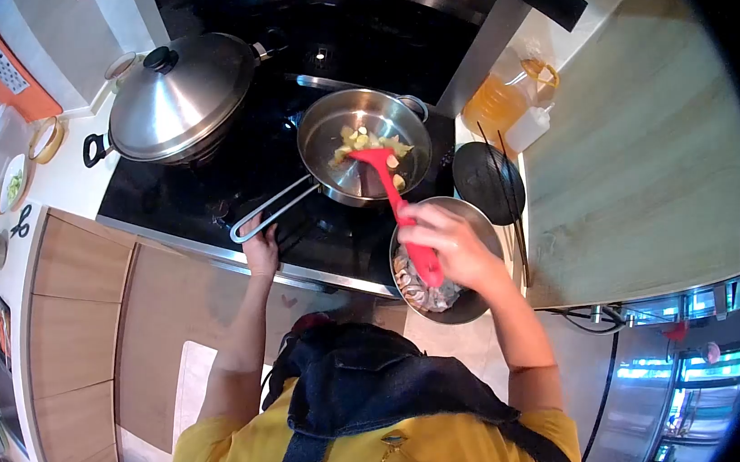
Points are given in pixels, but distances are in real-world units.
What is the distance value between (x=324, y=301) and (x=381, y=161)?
0.953 meters

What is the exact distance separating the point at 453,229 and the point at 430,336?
1.188m

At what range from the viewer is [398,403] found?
0.226 metres

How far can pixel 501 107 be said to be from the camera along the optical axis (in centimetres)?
61.0

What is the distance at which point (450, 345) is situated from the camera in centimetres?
135.5

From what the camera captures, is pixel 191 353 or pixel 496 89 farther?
pixel 191 353

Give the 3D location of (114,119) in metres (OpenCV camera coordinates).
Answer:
(-0.513, -0.247, 0.352)

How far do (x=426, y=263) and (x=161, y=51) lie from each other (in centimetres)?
56.5

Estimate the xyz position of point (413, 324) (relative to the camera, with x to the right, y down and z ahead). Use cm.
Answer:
(22.4, 46.3, 132.1)

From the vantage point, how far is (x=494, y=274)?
0.301 m

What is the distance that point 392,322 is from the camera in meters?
1.310

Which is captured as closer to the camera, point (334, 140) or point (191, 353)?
point (334, 140)

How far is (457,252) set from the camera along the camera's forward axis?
29.1cm

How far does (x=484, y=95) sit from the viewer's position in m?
0.613

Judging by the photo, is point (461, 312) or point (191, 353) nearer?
point (461, 312)

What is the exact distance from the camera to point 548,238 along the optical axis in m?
0.533

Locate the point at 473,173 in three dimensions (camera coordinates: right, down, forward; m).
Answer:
(0.285, -0.158, 0.710)

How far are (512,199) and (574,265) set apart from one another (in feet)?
0.770

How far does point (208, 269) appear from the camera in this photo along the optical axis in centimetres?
127.4

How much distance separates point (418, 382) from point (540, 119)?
60.2cm

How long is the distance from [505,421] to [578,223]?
0.423m
